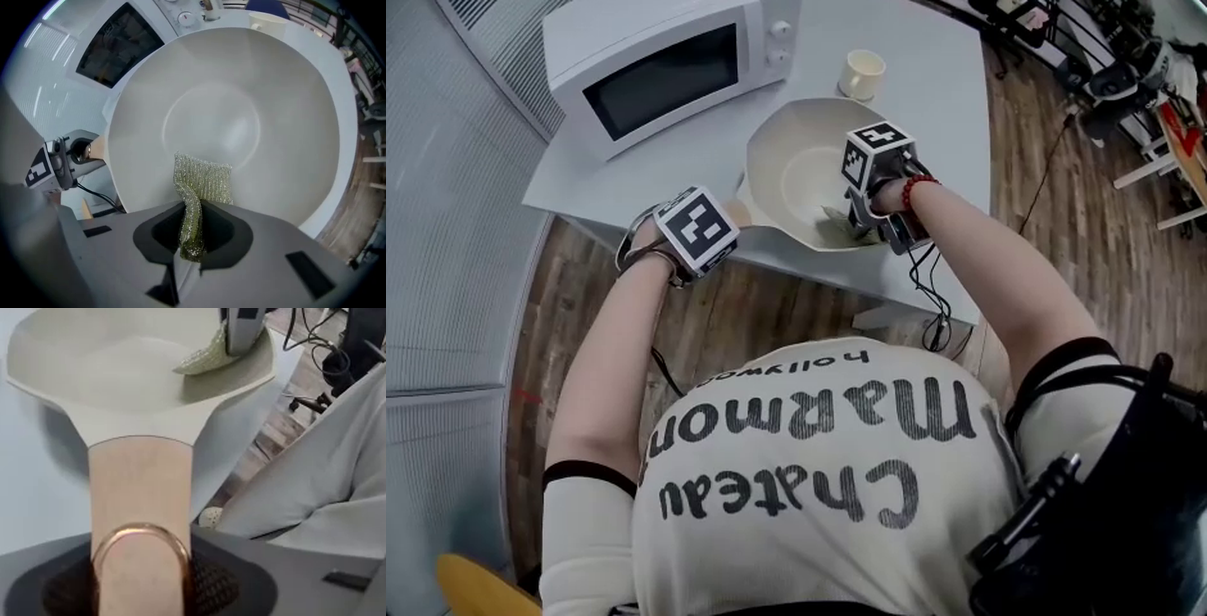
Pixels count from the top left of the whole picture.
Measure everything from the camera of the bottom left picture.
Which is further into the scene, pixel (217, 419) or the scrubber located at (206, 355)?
pixel (217, 419)
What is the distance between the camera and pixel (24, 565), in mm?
51 millimeters
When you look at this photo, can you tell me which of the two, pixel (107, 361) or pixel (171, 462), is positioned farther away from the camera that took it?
pixel (107, 361)
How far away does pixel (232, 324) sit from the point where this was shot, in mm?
164 millimeters
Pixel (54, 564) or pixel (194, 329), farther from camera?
pixel (194, 329)
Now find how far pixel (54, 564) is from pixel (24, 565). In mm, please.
11 millimeters
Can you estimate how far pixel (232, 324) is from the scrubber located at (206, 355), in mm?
49 millimeters
